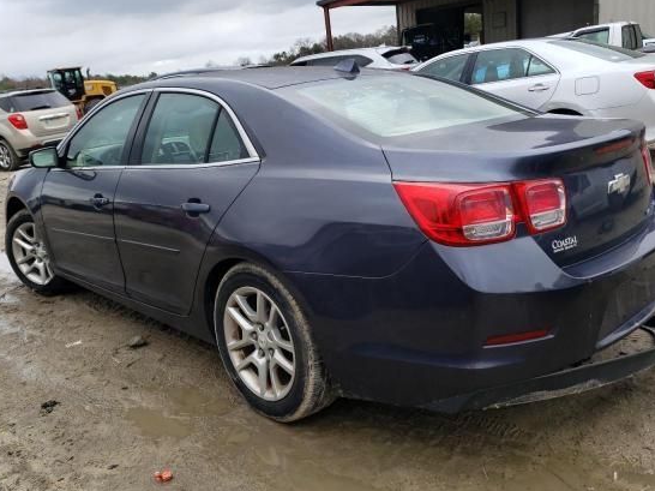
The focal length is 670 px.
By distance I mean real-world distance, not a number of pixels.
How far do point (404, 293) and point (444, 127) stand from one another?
0.92 meters

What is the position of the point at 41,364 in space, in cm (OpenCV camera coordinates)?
(-166, 69, 385)

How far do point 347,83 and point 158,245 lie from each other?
1238mm

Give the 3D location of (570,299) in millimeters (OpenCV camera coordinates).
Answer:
(828, 184, 2306)

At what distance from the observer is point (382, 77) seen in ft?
11.7

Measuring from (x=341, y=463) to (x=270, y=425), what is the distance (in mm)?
443

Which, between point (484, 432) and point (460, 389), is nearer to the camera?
point (460, 389)

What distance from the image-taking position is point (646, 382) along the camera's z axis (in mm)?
3074

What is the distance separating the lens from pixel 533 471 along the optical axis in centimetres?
254

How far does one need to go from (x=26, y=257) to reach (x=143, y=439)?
2652 mm

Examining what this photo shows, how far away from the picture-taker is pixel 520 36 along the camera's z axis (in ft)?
83.7

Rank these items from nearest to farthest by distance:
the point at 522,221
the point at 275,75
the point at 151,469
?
the point at 522,221
the point at 151,469
the point at 275,75

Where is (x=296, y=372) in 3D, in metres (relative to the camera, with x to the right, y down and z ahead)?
(-0.13, 0.52, 2.76)

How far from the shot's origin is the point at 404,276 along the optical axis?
234 cm

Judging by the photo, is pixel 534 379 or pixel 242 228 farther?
pixel 242 228

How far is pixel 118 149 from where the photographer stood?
12.6 ft

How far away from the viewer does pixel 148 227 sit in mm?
3383

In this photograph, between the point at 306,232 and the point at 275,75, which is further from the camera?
the point at 275,75

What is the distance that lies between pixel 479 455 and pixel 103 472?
5.00 ft

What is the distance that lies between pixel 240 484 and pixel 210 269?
0.95 metres

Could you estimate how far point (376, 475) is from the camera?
2.60 meters

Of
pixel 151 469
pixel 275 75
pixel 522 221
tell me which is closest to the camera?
pixel 522 221

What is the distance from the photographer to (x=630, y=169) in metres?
2.72
